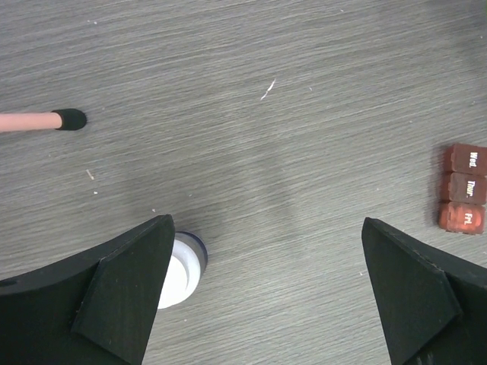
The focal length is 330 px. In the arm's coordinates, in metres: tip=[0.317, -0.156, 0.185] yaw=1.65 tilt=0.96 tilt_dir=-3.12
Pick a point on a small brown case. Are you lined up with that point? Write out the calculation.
Small brown case: at (466, 157)
Going straight down, the gripper lands at: (253, 217)
Gap right in the picture ≈ 0.206 m
Gap up in the picture ≈ 0.058 m
Picture right, in the arm's axes = (cos(yaw), sin(yaw)) = (cos(1.65), sin(1.65)) = (-0.079, 0.997)
Picture up, in the arm's axes = (-sin(yaw), cos(yaw)) = (-0.997, -0.079)
Move = gap right × picture right + gap up × picture up = 0.206 × (-0.079, 0.997) + 0.058 × (-0.997, -0.079) = (-0.074, 0.201) m
Target = tip + move = (0.317, -0.156) + (-0.074, 0.201) = (0.243, 0.045) m
Length of the move = √((-0.074)² + 0.201²) = 0.214 m
Lined up (within 0.02 m)? 0.214 ≥ 0.02, so no
